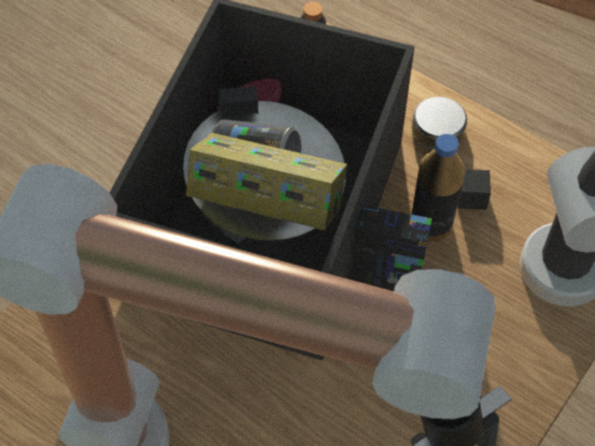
Query: What distance separates the box near column 266, row 180 from the camera (feet)? No need to be exact.
Result: 4 ft
Query: i need the depth for the block near column 238, row 101
(Unit: feet) No need to be exact.
Result: 5 ft
Query: Guess how far the can near column 438, row 120 is from the lens. (Unit: feet) No need to be exact.
Result: 5 ft
Query: What depth would a depth sensor at the camera report for the spot at pixel column 3, row 38 (feet)? No need to be exact.
Result: 10 ft
Query: Who's closer to the camera, the spot at pixel column 377, row 274 or the spot at pixel column 480, row 121?
Result: The spot at pixel column 377, row 274
